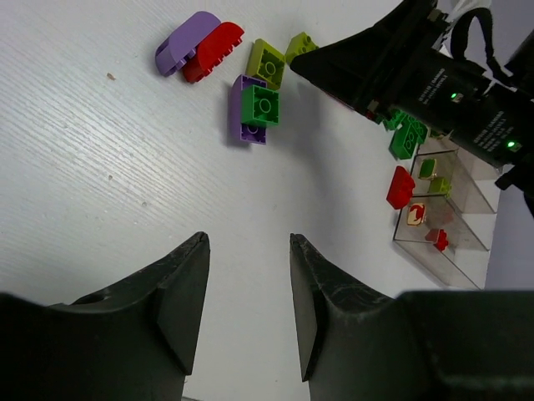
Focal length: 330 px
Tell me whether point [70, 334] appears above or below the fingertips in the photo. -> below
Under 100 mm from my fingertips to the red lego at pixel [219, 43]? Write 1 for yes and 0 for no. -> 0
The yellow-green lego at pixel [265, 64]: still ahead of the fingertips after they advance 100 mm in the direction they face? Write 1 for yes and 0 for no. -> 1
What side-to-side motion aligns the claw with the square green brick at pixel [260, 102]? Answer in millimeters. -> 4 mm right
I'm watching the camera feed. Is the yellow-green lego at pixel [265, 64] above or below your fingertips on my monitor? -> above
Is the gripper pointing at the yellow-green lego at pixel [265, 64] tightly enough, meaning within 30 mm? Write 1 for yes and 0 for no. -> 0
